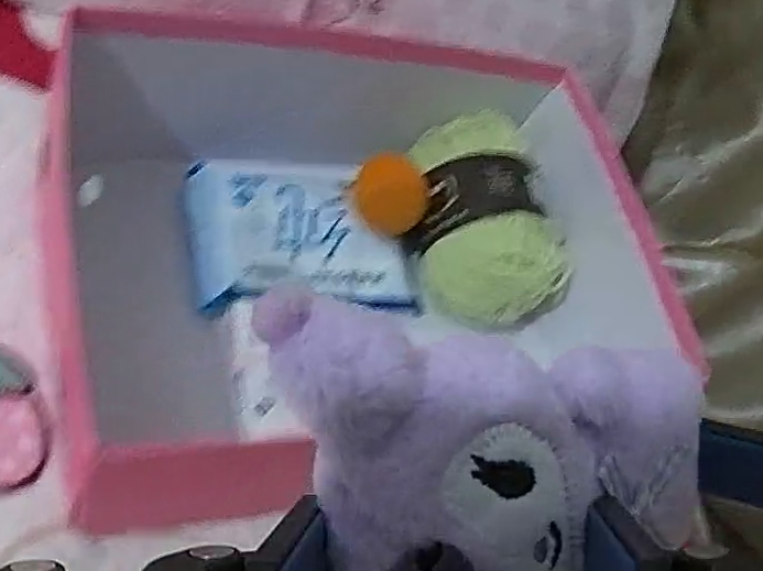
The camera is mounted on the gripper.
If a caption for this image read 'the blue-and-white wipes pack is on the left, the purple plush toy is on the right', would the caption contain an error? Answer: no
Does the green yarn skein sit sideways between the blue-and-white wipes pack and the image's right edge? Answer: yes
A curtain is raised over the photo from its bottom edge. Which of the orange ball or the purple plush toy gets covered first? Answer: the purple plush toy
To slide the pink box at (153, 98) away from the centre of the photo, which side of it should you push on, right or left? Answer: right
If the camera fired its flash, would the blue-and-white wipes pack catch less of that light than the purple plush toy? Answer: yes
